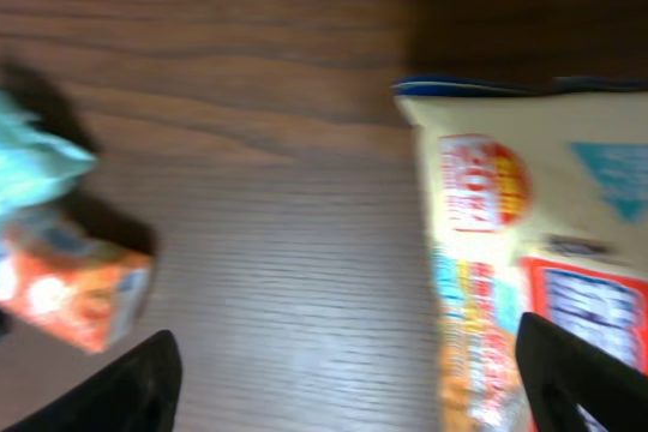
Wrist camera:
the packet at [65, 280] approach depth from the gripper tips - 0.085 m.
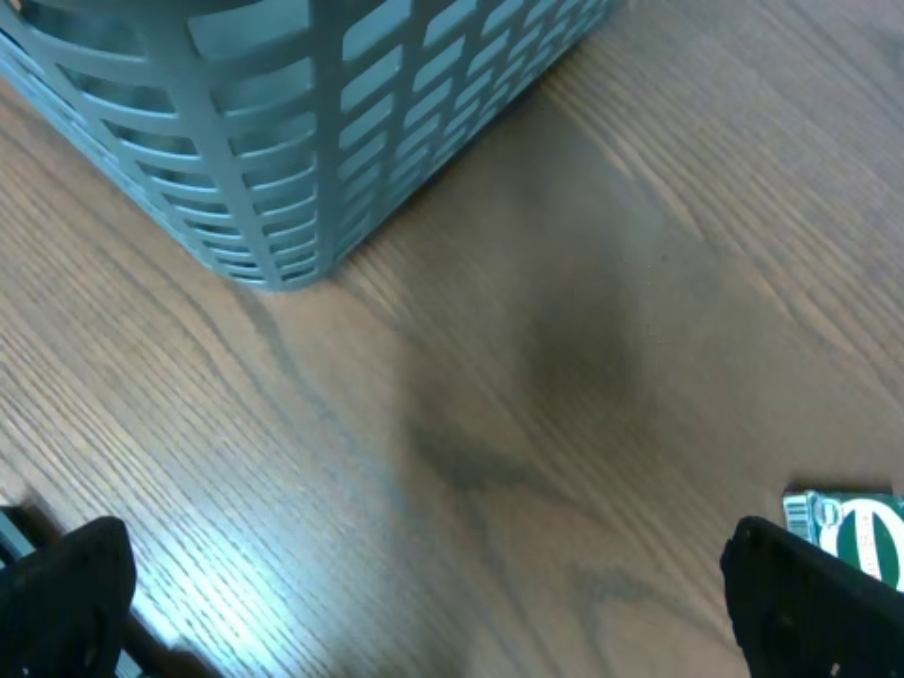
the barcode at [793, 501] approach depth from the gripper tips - 0.194 m.
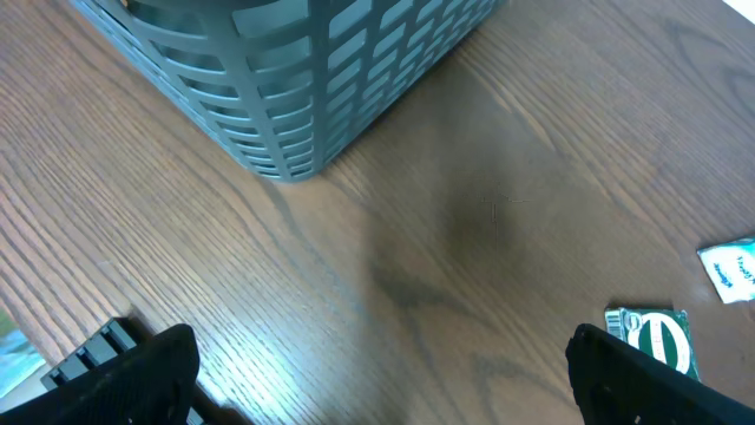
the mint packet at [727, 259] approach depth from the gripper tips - 0.232 m.
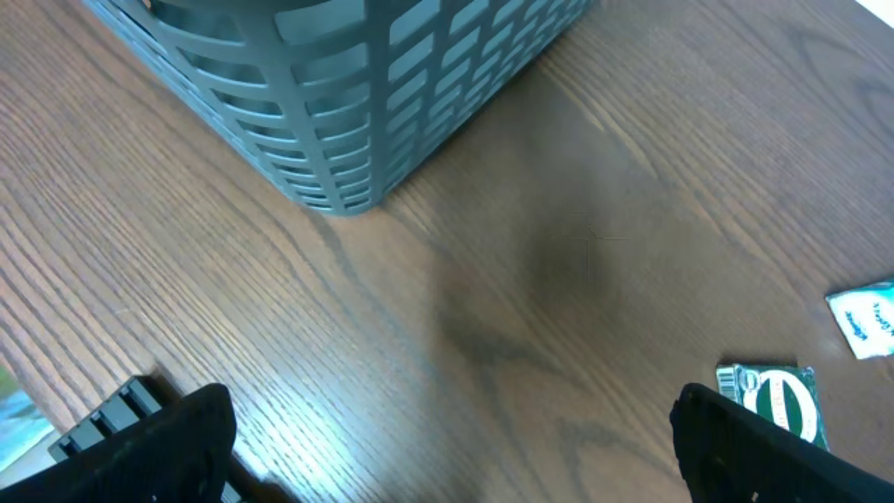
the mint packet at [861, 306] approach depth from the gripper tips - 0.232 m.
